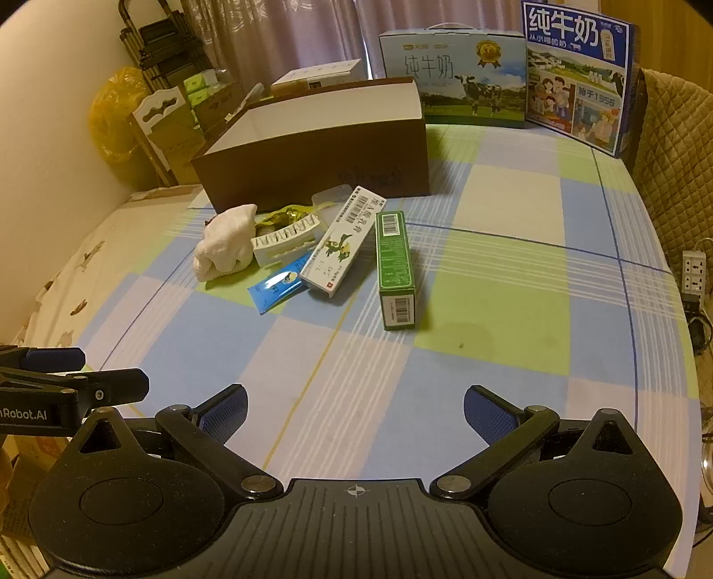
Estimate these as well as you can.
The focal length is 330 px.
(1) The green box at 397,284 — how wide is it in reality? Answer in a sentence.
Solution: My estimate is 0.030 meters.
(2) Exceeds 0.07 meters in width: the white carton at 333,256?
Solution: No.
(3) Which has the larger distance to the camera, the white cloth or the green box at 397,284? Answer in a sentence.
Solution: The white cloth lies farther out.
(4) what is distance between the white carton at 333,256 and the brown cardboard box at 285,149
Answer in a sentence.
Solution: They're about 0.183 meters apart.
